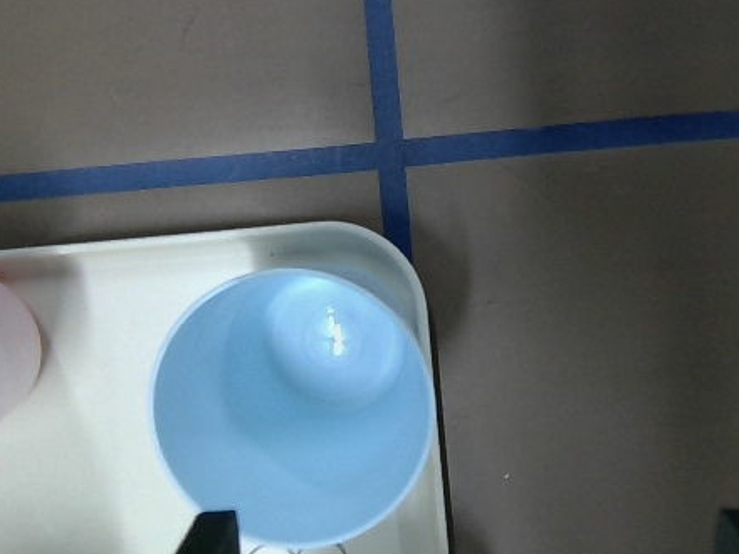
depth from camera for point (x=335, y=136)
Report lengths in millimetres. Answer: Looks like 283 millimetres.
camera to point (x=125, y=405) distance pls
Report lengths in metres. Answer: 0.305 metres, roughly.
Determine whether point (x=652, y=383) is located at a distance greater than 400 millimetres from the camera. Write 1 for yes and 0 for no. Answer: 0
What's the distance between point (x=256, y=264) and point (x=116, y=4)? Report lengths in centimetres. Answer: It's about 10.6 centimetres.
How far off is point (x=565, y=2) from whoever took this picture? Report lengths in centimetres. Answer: Roughly 26.8 centimetres.
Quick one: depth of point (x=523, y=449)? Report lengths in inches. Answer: I'd say 11.6 inches.
